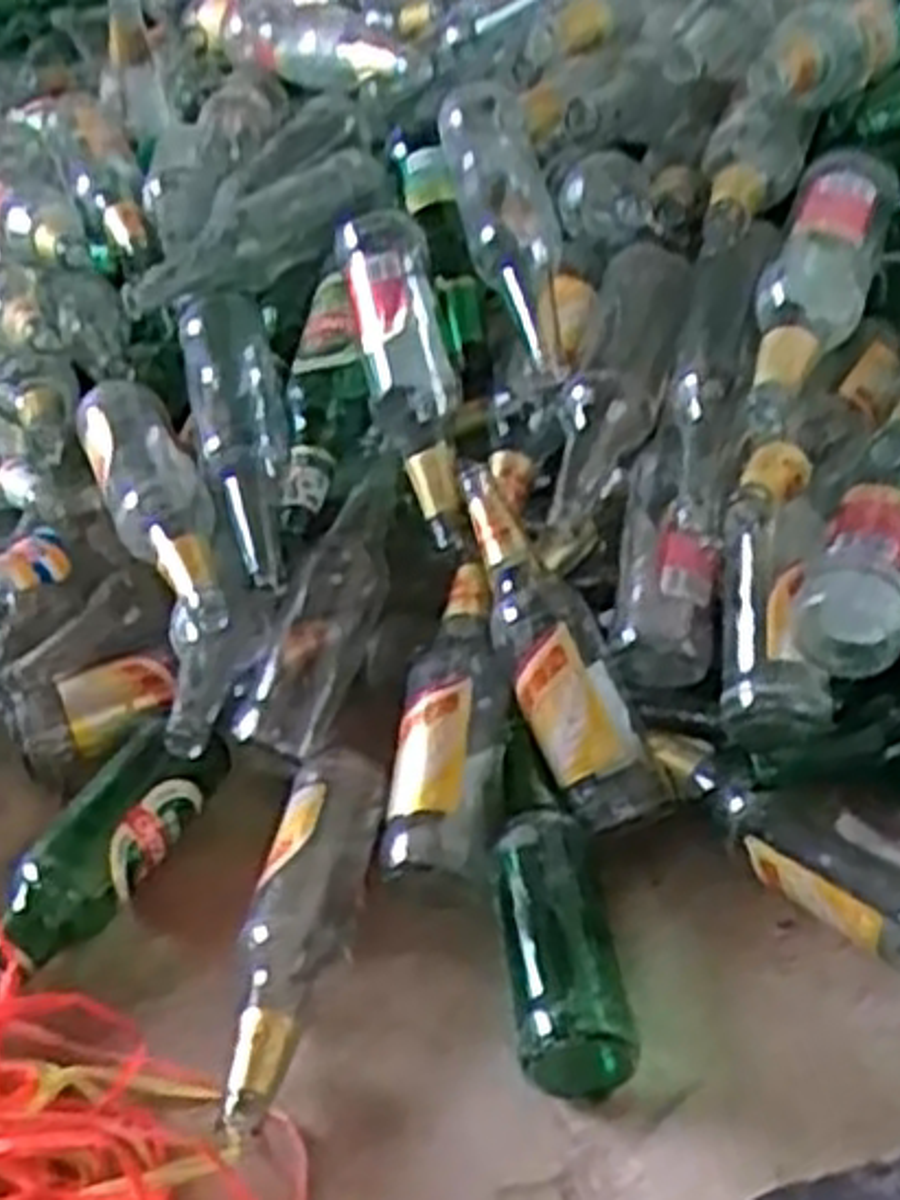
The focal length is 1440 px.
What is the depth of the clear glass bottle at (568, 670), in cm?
96.0
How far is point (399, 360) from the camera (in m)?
1.023
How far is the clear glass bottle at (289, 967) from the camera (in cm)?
86.9
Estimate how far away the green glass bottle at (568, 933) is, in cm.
88.3
